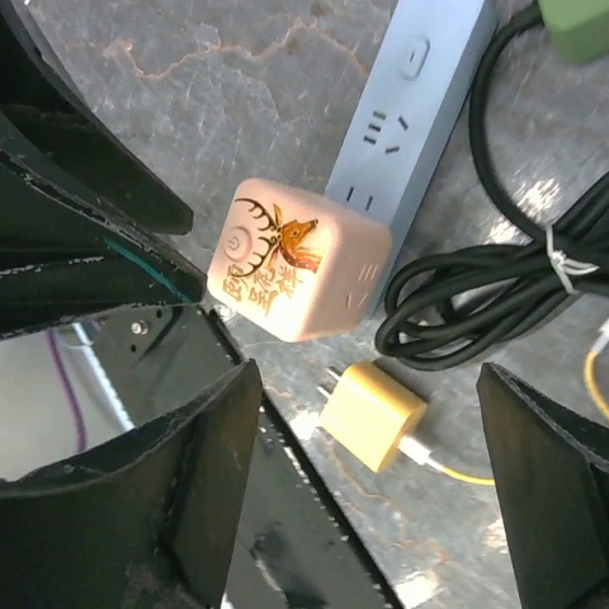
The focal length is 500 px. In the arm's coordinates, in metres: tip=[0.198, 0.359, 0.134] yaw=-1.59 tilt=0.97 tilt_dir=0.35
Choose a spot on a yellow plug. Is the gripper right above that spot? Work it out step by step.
Yellow plug: pixel (371, 416)
Where the gripper would land: (469, 350)
Offset right in the picture ≈ -0.049 m
Offset up in the picture ≈ -0.034 m
Picture right, in the arm's axes = (cos(yaw), sin(yaw)) = (cos(-1.59), sin(-1.59)) = (-0.019, -1.000)
Picture up, in the arm's axes = (-sin(yaw), cos(yaw)) = (1.000, -0.019)
Move = offset right × picture right + offset up × picture up = -0.049 × (-0.019, -1.000) + (-0.034) × (1.000, -0.019) = (-0.033, 0.050) m
New position = tip + move = (0.198, 0.359) + (-0.033, 0.050) = (0.165, 0.409) m
Distance to move = √((-0.033)² + 0.050²) = 0.060 m
Lined up (within 0.02 m)? 0.060 ≥ 0.02, so no
